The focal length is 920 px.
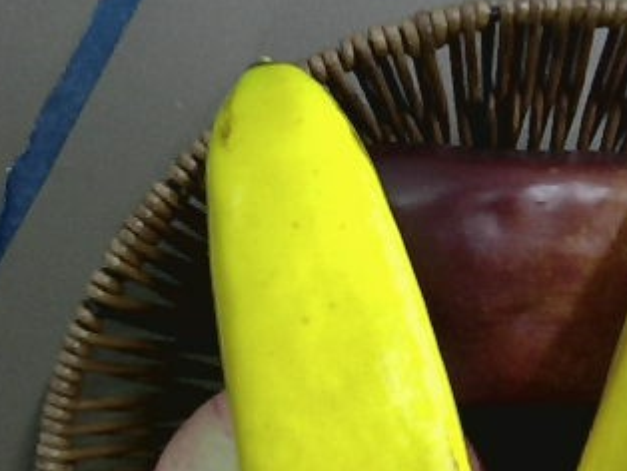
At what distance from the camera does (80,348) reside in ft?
0.710

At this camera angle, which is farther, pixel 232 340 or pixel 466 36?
pixel 466 36

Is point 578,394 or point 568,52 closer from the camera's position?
point 578,394

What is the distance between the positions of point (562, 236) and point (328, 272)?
5.8 centimetres

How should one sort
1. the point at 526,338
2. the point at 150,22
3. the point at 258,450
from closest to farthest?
the point at 258,450 → the point at 526,338 → the point at 150,22

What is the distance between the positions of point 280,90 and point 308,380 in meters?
0.057

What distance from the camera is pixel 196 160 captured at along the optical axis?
210 mm

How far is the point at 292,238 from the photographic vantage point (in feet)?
0.514

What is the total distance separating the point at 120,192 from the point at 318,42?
0.223 feet

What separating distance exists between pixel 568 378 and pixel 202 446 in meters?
0.076

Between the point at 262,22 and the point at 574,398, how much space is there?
13.0 centimetres

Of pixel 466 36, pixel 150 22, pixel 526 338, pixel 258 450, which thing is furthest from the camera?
pixel 150 22

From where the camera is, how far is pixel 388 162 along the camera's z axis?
0.200 meters

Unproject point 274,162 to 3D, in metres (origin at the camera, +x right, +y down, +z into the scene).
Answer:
(-0.007, -0.013, 0.164)

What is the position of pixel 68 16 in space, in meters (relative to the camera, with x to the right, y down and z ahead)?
(-0.067, -0.060, 0.254)

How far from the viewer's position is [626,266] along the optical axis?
0.606ft

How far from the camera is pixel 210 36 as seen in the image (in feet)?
0.828

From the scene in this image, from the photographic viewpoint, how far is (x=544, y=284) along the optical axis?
185 mm

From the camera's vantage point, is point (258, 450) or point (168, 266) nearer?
point (258, 450)

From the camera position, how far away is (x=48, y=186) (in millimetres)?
254

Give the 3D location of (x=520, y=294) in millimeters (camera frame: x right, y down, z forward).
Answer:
(41, 12, 185)

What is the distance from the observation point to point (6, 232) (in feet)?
0.836
